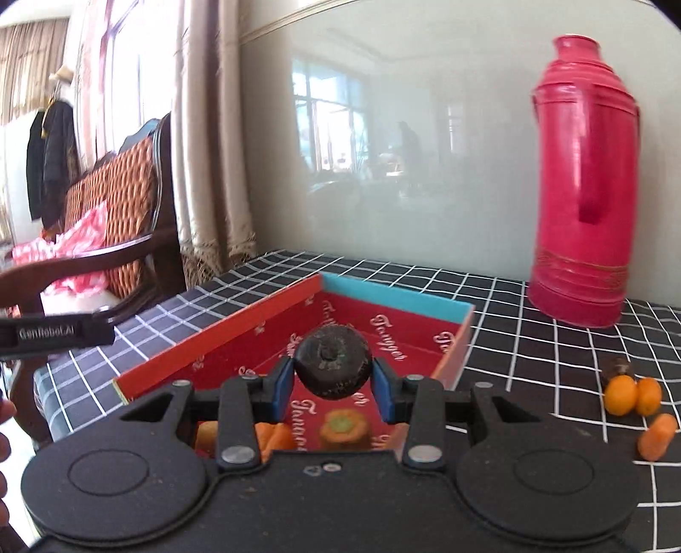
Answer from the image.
From the look of it, the surface at (203, 411) is 8.2 cm from the camera.
Seen from the camera, the surface at (161, 58) lies at a depth of 88.8 cm.
The straight-line distance between the surface at (120, 119) and the surface at (203, 411) is 176.0 cm.
From the look of it, the surface at (352, 17) is 42.8 cm from the camera.
From the lens, the surface at (120, 119) is about 117.2 cm away.
Measured from the camera, the closer of the surface at (589, 339) and the surface at (223, 29) is the surface at (589, 339).
